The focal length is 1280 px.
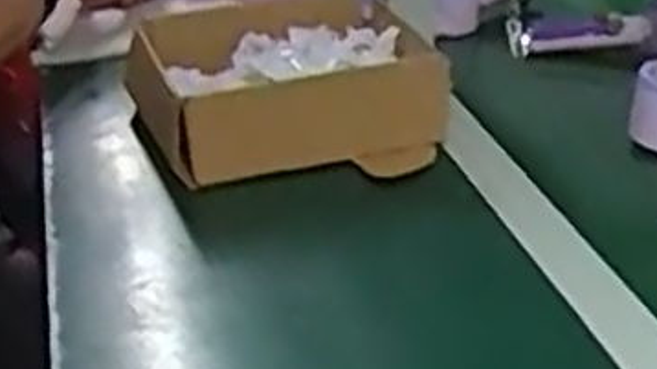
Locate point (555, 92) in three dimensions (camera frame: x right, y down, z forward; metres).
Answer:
(0.201, -0.081, 1.138)

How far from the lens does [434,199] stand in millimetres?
925

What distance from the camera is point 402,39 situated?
3.256 ft

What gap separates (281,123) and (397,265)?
0.134m

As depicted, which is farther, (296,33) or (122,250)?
(296,33)

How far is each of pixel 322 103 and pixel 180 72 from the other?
166mm

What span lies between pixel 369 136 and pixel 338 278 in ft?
0.356

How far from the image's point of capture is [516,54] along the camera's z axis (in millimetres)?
1170

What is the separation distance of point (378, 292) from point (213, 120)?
0.176 meters

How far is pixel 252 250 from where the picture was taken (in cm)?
91.9

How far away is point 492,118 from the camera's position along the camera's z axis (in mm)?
1168

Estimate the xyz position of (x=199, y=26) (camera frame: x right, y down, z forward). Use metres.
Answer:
(-0.105, -0.128, 1.038)

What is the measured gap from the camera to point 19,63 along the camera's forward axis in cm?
118.3

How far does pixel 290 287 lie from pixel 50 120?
253mm

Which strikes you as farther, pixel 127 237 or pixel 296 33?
pixel 296 33

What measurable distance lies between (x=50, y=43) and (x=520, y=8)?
0.443 metres

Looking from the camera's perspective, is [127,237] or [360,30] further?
[360,30]

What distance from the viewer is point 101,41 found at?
121.0cm

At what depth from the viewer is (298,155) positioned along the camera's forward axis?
913 millimetres

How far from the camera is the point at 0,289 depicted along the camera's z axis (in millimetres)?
1251

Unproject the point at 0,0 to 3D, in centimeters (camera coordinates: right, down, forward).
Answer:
(-27.4, -15.3, 105.8)
